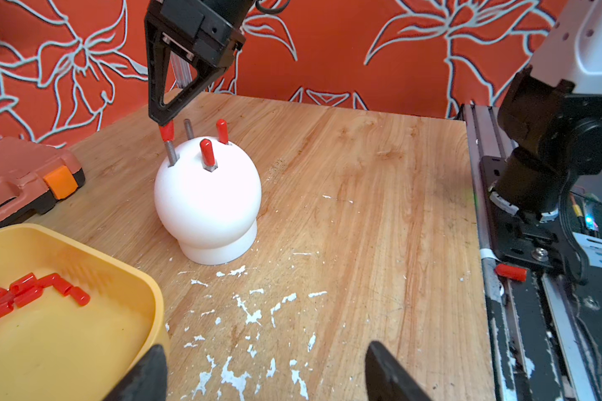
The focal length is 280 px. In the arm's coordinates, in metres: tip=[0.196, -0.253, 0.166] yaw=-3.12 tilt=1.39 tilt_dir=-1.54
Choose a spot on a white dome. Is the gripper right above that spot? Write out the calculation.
White dome: pixel (207, 202)
Where the gripper would land: below the picture
Offset right in the picture ≈ -0.056 m
Offset up in the picture ≈ 0.163 m
Picture right, in the arm's axes = (cos(yaw), sin(yaw)) = (cos(-3.12), sin(-3.12)) = (-1.000, -0.022)
Picture up, in the arm's axes = (-sin(yaw), cos(yaw)) = (0.022, -1.000)
Move = offset right · picture right + offset up · picture up = -0.056 · (-1.000, -0.022) + 0.163 · (0.022, -1.000) = (0.060, -0.162) m
New position = tip + move = (0.196, -0.253) + (0.060, -0.162) = (0.256, -0.415) m
Distance to move = √(0.060² + (-0.162)²) = 0.173 m
Lined up (within 0.02 m)? 0.173 ≥ 0.02, so no
